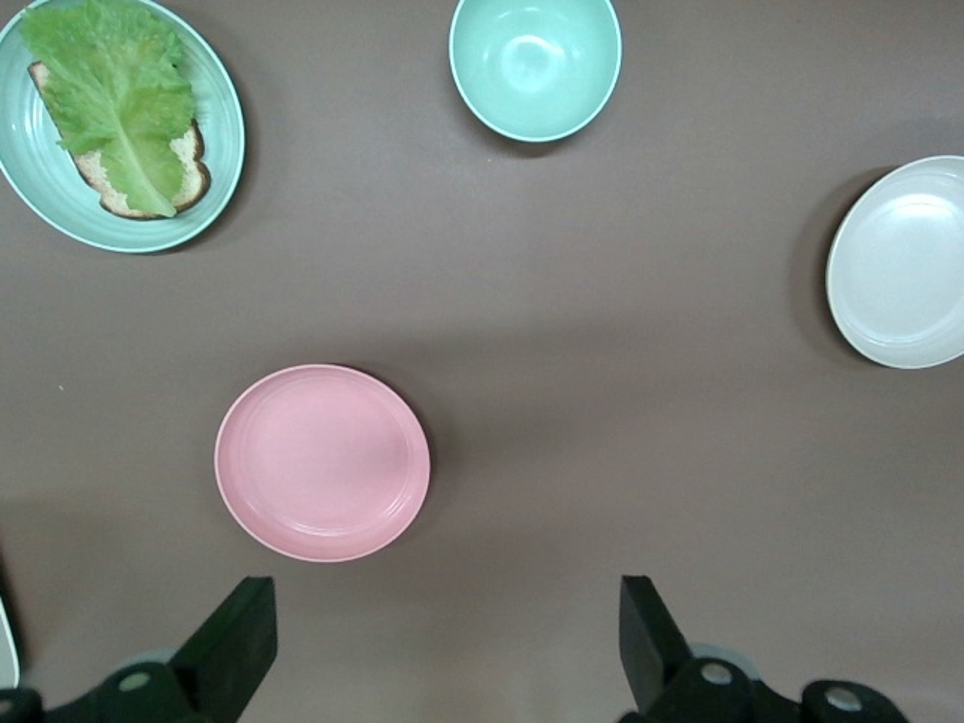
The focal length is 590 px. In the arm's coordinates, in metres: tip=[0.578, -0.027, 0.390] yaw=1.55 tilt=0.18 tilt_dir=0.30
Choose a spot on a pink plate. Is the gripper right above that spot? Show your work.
Pink plate: pixel (323, 466)
Spot straight below the gripper: (451, 327)
Error right in the image ≈ -0.129 m
Error up in the image ≈ -0.132 m
Image right, in the arm's axes = (cos(yaw), sin(yaw)) = (cos(1.55), sin(1.55)) = (0.021, 1.000)
Image up, in the arm's axes = (-sin(yaw), cos(yaw)) = (-1.000, 0.021)
Move = error right × image right + error up × image up = -0.129 × (0.021, 1.000) + (-0.132) × (-1.000, 0.021) = (0.129, -0.132) m
New position = tip + move = (0.578, -0.027) + (0.129, -0.132) = (0.707, -0.159) m
Length of the move = √(0.129² + (-0.132)²) = 0.185 m
Lined up (within 0.02 m)? 0.185 ≥ 0.02, so no
